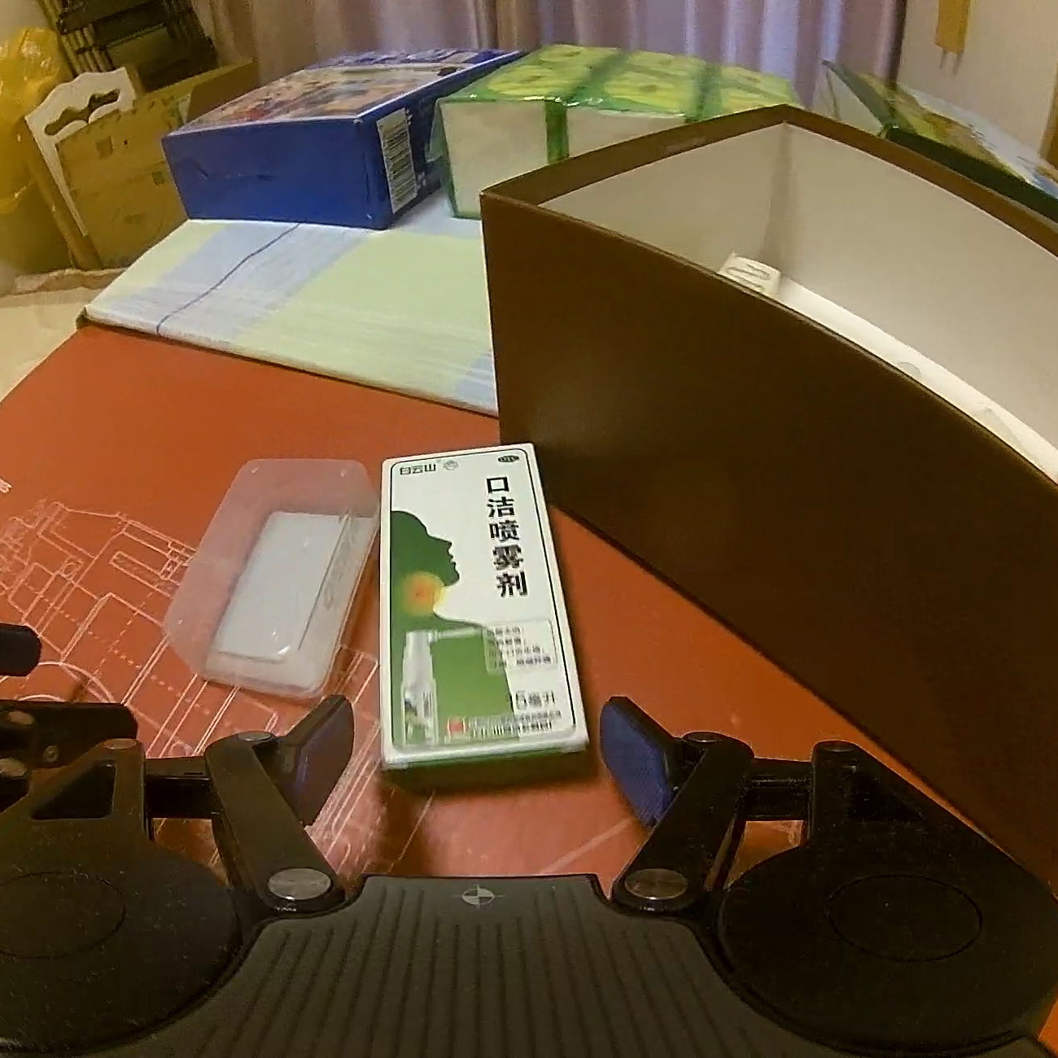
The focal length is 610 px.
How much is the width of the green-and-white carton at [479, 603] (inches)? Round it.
2 inches
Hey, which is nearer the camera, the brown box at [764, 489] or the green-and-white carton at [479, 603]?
the brown box
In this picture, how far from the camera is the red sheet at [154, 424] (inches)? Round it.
12 inches
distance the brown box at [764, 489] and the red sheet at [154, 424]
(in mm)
295 millimeters
